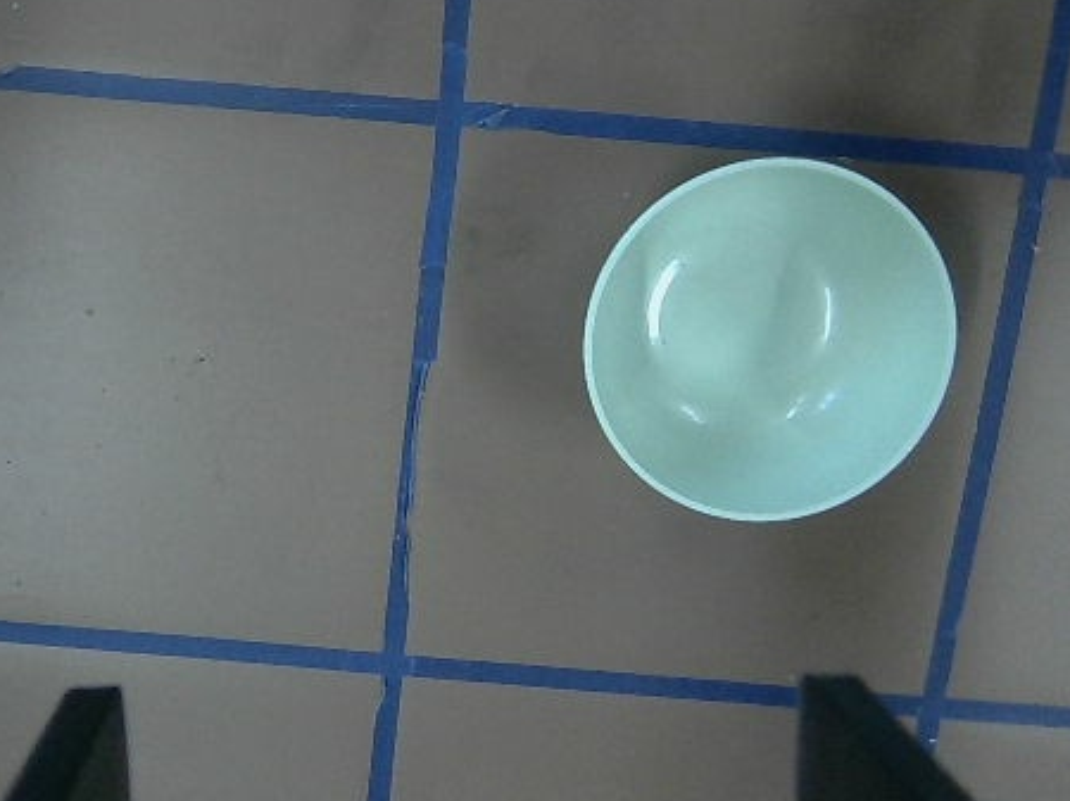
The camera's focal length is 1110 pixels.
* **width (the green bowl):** 134 millimeters
